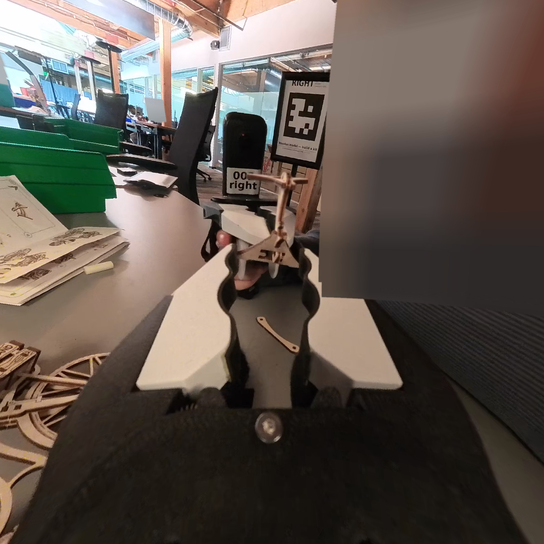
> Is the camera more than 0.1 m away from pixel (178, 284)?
Yes
